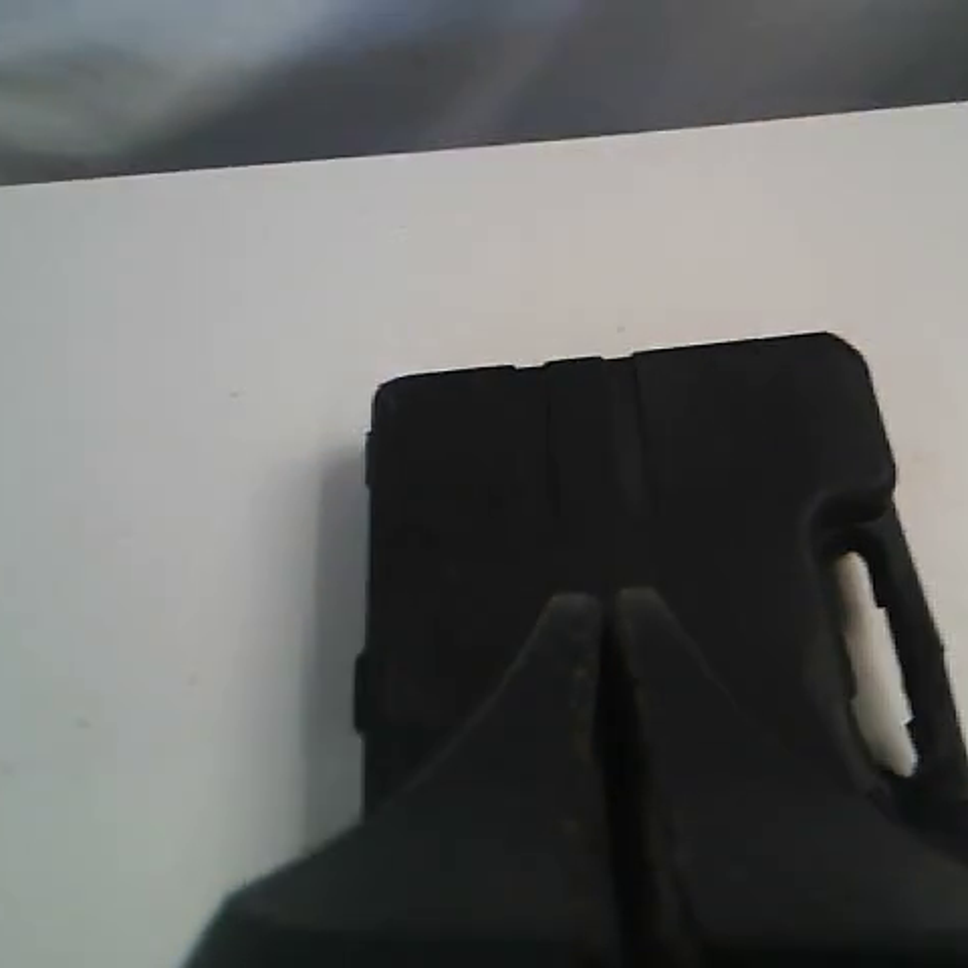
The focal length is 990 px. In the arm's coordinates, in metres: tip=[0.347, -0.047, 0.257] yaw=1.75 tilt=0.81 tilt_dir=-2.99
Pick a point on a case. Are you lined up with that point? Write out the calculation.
Case: pixel (642, 495)
Spot straight below the gripper: (579, 853)
Gap right in the image ≈ 0.023 m
Gap up in the image ≈ 0.127 m
Image right, in the arm's axes = (cos(yaw), sin(yaw)) = (cos(1.75), sin(1.75)) = (-0.178, 0.984)
Image up, in the arm's axes = (-sin(yaw), cos(yaw)) = (-0.984, -0.178)
Move = gap right × image right + gap up × image up = 0.023 × (-0.178, 0.984) + 0.127 × (-0.984, -0.178) = (-0.129, 0.000) m
Goal = tip + move = (0.347, -0.047) + (-0.129, 0.000) = (0.218, -0.047) m
Length of the move = √((-0.129)² + 0.000²) = 0.129 m
Lined up (within 0.02 m)? 0.129 ≥ 0.02, so no
